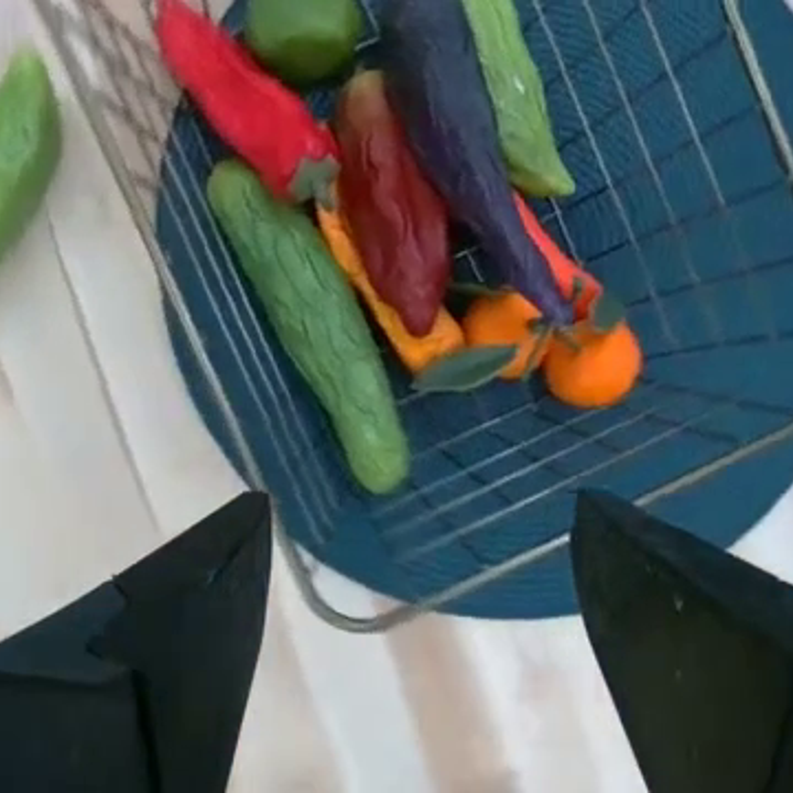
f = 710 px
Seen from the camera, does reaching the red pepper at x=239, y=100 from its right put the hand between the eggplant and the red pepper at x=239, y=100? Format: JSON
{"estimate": "yes"}

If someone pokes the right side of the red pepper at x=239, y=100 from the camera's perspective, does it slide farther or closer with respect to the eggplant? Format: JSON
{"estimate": "farther"}

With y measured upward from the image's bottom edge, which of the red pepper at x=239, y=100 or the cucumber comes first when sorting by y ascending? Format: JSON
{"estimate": "the cucumber"}

